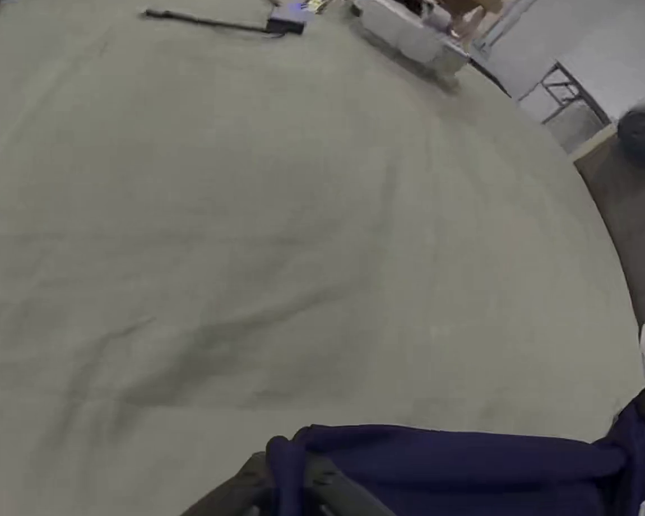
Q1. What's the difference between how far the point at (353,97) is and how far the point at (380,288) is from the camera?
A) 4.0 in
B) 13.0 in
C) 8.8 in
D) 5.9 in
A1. A

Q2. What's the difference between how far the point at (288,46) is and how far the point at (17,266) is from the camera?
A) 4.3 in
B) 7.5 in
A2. B

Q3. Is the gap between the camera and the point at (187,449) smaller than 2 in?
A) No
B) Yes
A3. A

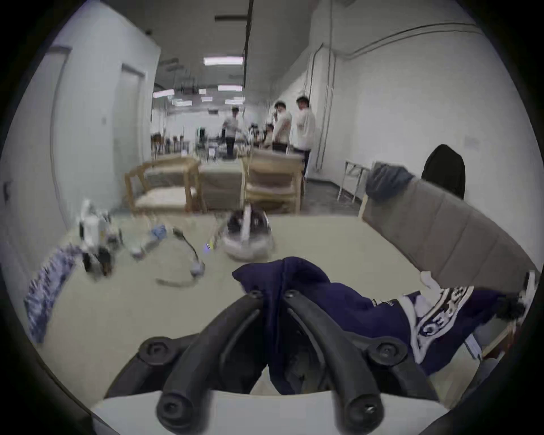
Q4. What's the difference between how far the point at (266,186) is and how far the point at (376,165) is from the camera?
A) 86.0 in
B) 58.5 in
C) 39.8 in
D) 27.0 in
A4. D

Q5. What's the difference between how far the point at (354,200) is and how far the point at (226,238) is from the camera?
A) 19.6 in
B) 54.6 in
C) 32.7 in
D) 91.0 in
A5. D

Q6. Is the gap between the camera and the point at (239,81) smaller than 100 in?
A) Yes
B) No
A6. B

